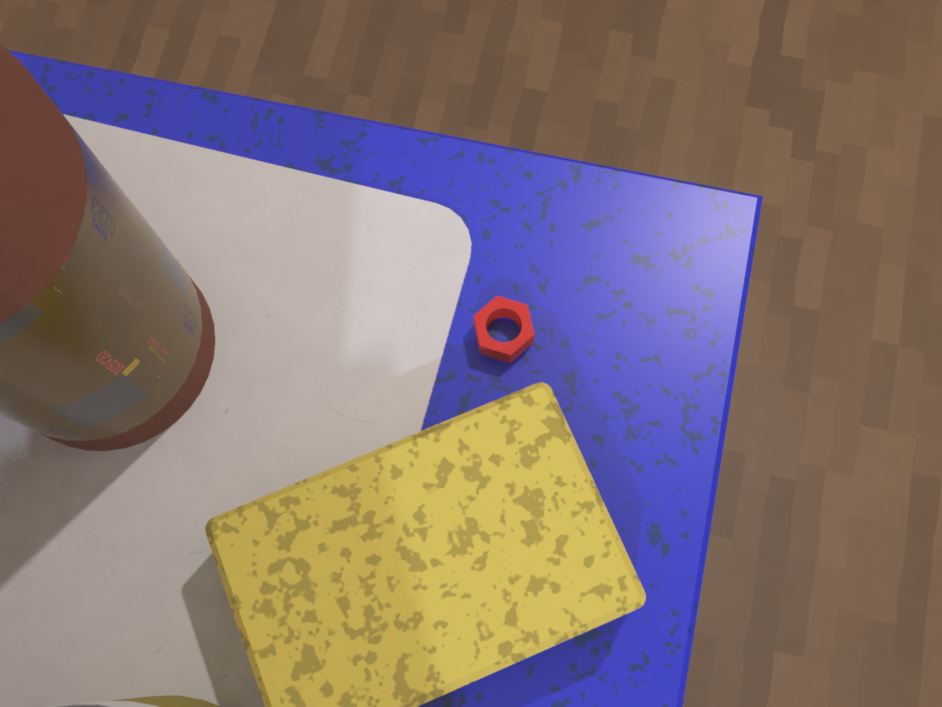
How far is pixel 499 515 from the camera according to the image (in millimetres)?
260

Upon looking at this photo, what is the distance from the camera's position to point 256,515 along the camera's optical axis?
261 mm

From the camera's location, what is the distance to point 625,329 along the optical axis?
0.995 feet

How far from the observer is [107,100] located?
0.328 metres

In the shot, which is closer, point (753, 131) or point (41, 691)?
point (41, 691)

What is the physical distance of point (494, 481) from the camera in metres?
0.263

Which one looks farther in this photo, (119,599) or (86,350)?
(119,599)

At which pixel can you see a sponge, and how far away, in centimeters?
[425,562], 25.7 centimeters

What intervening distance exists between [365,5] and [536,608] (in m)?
1.055

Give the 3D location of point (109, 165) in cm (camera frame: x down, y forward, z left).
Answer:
(-5.9, 31.9, 11.3)

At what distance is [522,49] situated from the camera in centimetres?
116.8

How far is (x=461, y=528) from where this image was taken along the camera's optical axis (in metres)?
0.259

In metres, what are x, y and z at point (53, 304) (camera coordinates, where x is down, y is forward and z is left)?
(-0.010, 0.206, 0.084)

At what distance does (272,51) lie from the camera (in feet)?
3.850

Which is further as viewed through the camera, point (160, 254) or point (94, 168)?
point (160, 254)

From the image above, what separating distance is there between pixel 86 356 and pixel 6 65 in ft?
0.222

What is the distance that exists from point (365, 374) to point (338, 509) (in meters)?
0.050

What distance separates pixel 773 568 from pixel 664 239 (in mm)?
765
